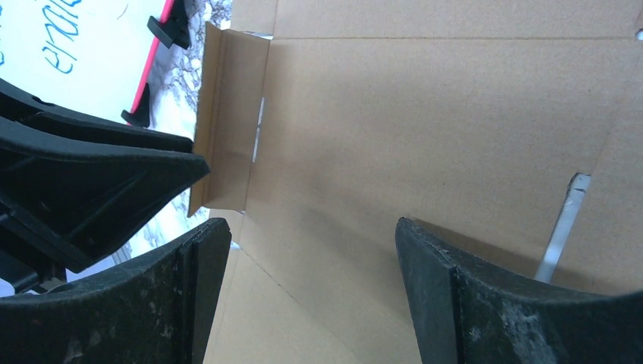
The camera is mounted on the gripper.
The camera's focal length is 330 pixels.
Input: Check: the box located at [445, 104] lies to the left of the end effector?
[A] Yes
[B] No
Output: B
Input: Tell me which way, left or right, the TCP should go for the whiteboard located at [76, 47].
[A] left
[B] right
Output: A
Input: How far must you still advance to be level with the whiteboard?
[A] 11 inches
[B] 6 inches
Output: A
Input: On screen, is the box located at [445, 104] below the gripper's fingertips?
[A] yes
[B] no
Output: B
